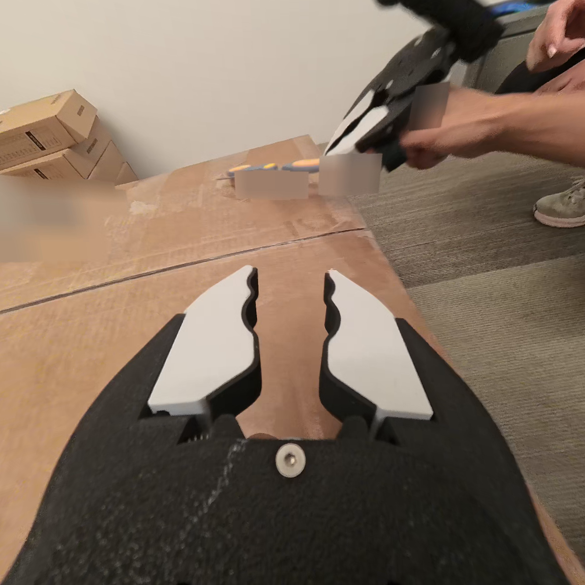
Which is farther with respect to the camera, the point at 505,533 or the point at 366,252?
the point at 366,252

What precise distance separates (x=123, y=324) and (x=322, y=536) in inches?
11.22

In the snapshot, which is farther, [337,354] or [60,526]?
[337,354]

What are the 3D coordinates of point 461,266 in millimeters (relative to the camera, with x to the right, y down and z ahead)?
(488, -75, 709)

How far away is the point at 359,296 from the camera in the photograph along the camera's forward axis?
104 mm

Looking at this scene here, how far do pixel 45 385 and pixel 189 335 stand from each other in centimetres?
25.8

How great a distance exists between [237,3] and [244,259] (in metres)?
1.073

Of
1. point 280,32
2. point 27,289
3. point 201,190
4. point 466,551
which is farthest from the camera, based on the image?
point 280,32

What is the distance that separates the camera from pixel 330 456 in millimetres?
49

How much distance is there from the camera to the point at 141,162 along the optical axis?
1155 mm

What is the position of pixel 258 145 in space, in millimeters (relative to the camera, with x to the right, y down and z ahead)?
(-162, -697, 1161)

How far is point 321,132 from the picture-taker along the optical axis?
1156 mm

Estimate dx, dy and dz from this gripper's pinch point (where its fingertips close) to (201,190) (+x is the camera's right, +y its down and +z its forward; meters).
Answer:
(-0.152, -0.160, 0.269)

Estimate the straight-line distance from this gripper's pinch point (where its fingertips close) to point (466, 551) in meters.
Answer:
0.119

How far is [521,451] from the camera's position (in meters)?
0.448

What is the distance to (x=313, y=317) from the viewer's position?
23.3cm

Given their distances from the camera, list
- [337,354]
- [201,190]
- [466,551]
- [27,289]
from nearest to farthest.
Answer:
[466,551], [337,354], [27,289], [201,190]

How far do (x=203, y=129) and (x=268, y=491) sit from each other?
1.344m

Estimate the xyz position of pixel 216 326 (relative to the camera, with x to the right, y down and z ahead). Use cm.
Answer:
(-2.6, 1.2, 8.6)

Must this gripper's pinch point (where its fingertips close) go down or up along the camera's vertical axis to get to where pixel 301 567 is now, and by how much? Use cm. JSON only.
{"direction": "down", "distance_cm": 5.3}

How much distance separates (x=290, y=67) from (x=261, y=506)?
1298 mm

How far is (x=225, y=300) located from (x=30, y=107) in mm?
1273

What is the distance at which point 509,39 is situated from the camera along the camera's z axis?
2.630ft

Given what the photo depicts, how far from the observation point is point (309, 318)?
233 mm

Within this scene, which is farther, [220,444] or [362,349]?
[362,349]

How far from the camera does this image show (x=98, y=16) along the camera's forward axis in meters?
0.803

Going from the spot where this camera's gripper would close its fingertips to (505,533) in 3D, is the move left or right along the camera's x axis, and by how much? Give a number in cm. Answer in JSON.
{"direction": "right", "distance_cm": 3.9}
